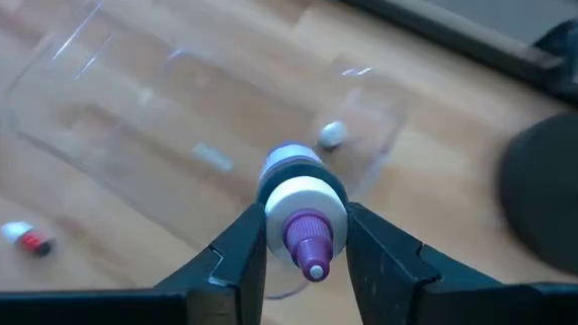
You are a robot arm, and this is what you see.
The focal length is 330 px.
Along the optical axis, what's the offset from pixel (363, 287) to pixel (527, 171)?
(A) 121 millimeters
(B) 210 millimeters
B
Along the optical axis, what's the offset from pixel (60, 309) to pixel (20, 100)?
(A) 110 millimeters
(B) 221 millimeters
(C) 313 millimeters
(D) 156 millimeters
C
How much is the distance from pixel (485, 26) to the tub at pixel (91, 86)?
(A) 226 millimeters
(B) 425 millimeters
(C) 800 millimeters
B
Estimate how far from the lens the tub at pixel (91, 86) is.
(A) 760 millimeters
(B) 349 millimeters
B
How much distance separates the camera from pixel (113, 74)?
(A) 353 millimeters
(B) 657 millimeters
A
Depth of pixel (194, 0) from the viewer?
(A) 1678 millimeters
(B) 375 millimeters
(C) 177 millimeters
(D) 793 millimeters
B
